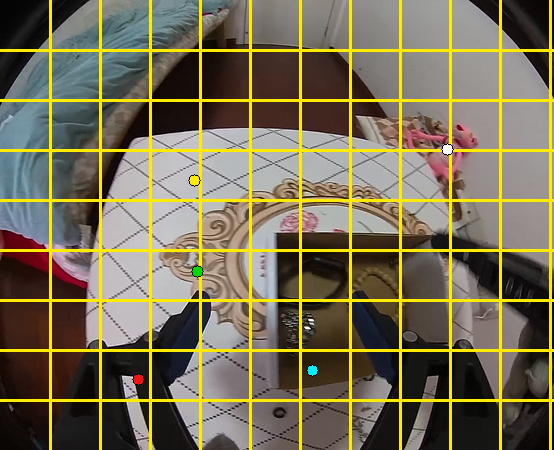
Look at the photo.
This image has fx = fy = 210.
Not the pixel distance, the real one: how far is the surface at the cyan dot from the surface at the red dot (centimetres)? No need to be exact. 19 cm.
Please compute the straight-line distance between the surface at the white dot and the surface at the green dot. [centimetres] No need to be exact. 85 cm.
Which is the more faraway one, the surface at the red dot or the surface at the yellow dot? The surface at the yellow dot.
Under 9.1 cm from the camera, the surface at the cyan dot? No.
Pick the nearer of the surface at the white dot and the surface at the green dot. The surface at the green dot.
